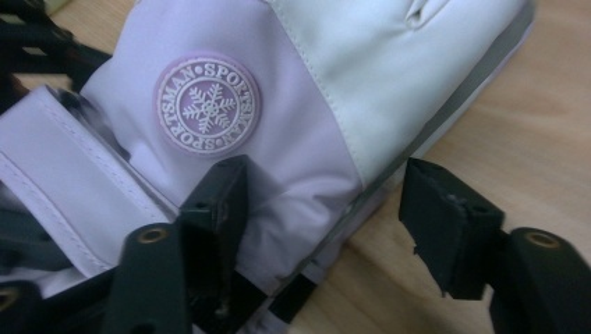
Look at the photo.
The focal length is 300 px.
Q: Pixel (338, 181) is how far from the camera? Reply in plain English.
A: The distance from the camera to pixel (338, 181) is 8.9 cm.
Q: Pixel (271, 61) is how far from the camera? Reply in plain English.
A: The distance from the camera to pixel (271, 61) is 8.6 cm.
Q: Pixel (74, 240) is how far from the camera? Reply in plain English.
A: The distance from the camera to pixel (74, 240) is 7.8 cm.
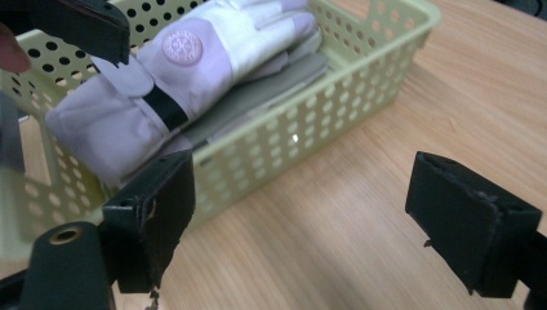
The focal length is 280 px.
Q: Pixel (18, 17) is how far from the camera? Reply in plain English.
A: The distance from the camera to pixel (18, 17) is 10.9 cm.
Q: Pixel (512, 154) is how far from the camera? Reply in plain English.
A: The distance from the camera to pixel (512, 154) is 21.9 cm.
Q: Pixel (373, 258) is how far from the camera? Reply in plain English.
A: The distance from the camera to pixel (373, 258) is 18.7 cm.
